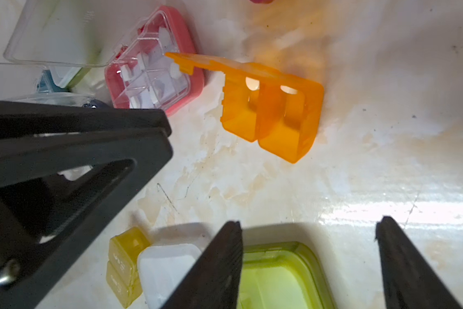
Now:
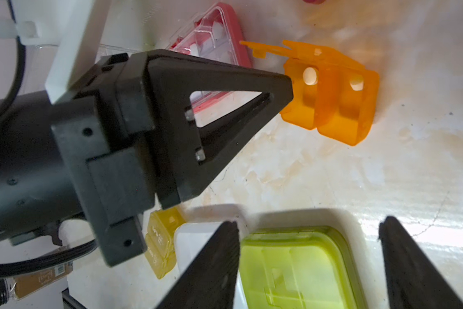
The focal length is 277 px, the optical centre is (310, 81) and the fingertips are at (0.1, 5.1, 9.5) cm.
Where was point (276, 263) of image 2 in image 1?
[244, 286]
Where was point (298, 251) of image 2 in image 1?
[264, 273]
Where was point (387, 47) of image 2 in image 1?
[344, 48]
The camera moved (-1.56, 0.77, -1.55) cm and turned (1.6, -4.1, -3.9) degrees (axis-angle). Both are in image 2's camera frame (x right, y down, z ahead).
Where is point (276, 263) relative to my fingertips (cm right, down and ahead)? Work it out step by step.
In image 1: (244, 286)
Lens distortion: small
Corrected for the turn = (244, 286) rotated by (-1.6, 4.1, 3.9) degrees = (249, 290)
Disparity in x = 249 - 276 = -27 px
Pixels from centre = 249 - 310 = -61 px
Depth = (focal length * move right - pixels from centre * move ahead) / disparity = (277 * (-1.56) - (-61) * (-1.55)) / (-27) = (-432.12 - 94.55) / (-27) = -526.67 / (-27) = 19.5 cm
Right of the camera ≈ -2.4 cm
Down from the camera ≈ 12.0 cm
Offset = (right, down, depth) - fingertips = (-2.4, 12.0, 19.5) - (0.1, 5.1, 9.5) = (-2.5, 6.9, 10.0) cm
Would closing now pinch that exact spot? no
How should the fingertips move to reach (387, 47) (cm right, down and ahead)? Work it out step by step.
In image 1: (344, 48)
Lens distortion: small
Corrected for the turn = (344, 48) rotated by (-1.6, 4.1, 3.9) degrees = (366, 59)
Disparity in x = 366 - 387 = -21 px
Pixels from centre = 366 - 310 = 56 px
Depth = (focal length * move right - pixels from centre * move ahead) / disparity = (277 * (-1.56) - 56 * (-1.55)) / (-21) = (-432.12 - (-86.8)) / (-21) = -345.32 / (-21) = 16.4 cm
Right of the camera = (x - centre x) * depth / focal length = (387 - 310) * 16.4 / 277 = 4.6 cm
Down from the camera = (y - centre y) * depth / focal length = (47 - 81) * 16.4 / 277 = -2.0 cm
Offset = (right, down, depth) - fingertips = (4.6, -2.0, 16.4) - (0.1, 5.1, 9.5) = (4.5, -7.1, 6.9) cm
Would closing now pinch that exact spot? no
